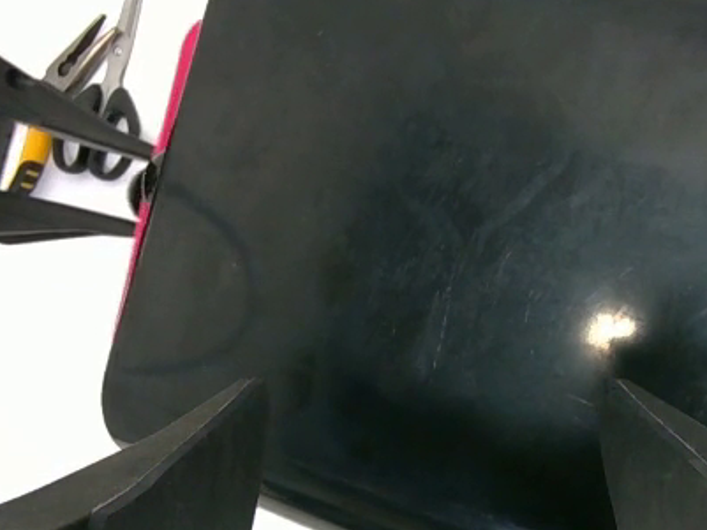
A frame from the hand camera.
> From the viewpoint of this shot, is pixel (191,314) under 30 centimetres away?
yes
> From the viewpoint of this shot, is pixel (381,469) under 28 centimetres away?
yes
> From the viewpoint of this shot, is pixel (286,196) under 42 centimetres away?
yes
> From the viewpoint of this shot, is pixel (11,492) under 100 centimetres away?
yes
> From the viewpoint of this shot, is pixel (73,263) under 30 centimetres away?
no
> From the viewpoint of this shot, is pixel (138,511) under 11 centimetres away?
yes
